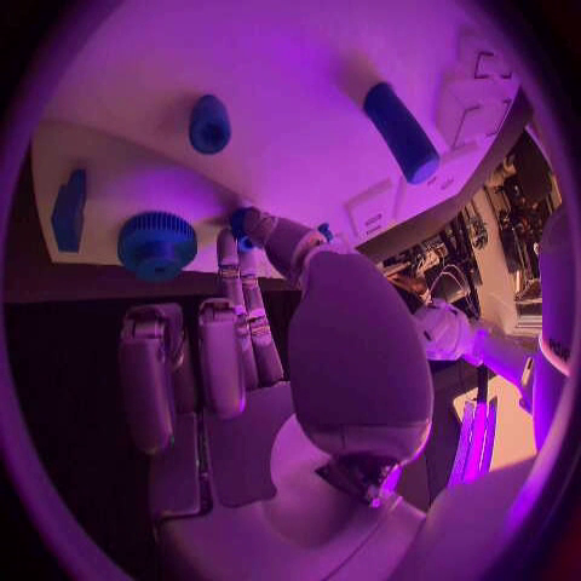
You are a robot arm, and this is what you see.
Input: What's the camera's distance to the spot at <229, 207>? A rough figure will do.
Output: ~108 mm
Input: Work out how far the spot at <193, 235> is from the camera's viewpoint. A rough figure will do.
Output: ~110 mm
Input: What's the depth to the spot at <159, 245>? A rough figure will do.
Output: ~89 mm
Input: For this image, determine the depth of the spot at <172, 189>. A rough figure will do.
Output: ~74 mm
